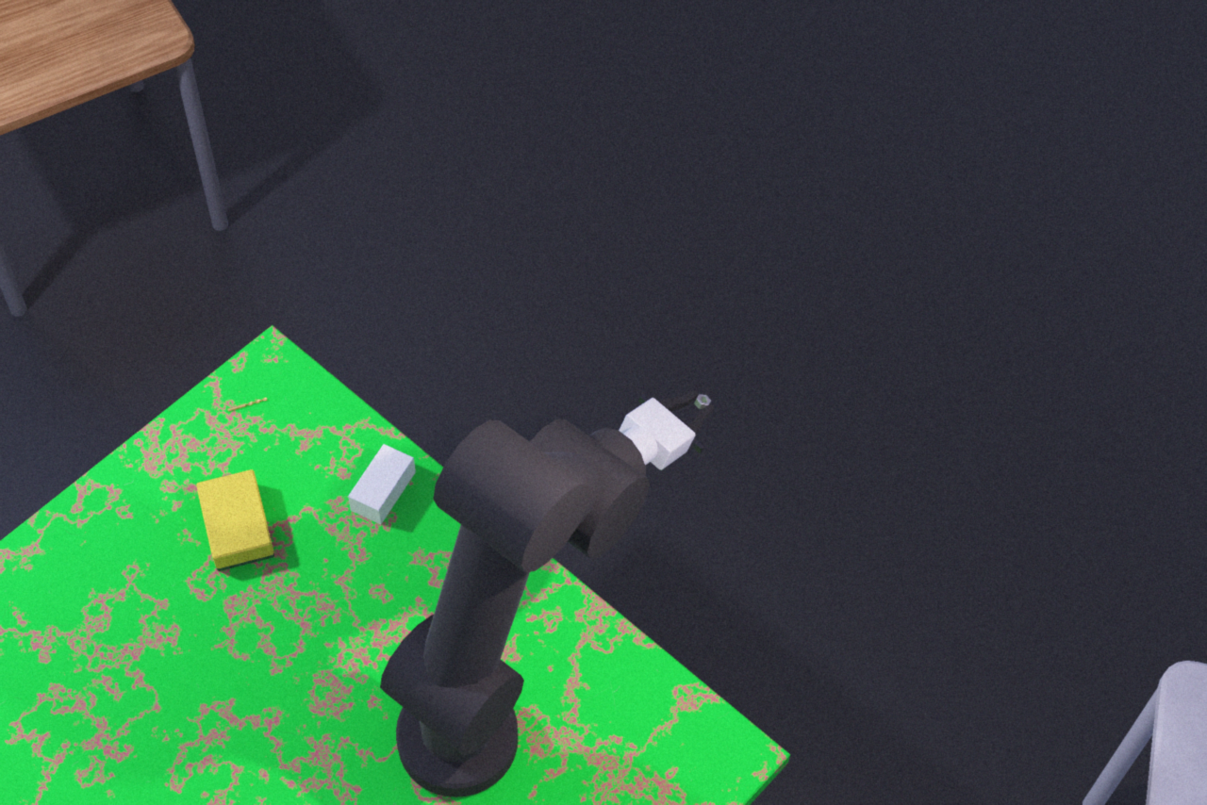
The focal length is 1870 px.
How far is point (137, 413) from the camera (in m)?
3.139
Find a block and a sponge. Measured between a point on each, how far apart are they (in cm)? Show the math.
Block: pixel (382, 484), depth ≈ 232.0 cm
Sponge: pixel (235, 520), depth ≈ 228.8 cm
Offset in the image plane ≈ 18.1 cm
Depth offset = 232.0 - 228.8 = 3.2 cm
Total distance = √(offset in the image plane² + depth offset²) = √(18.1² + 3.2²) = 18.4 cm
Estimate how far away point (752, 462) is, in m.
3.118
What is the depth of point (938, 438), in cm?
315.3
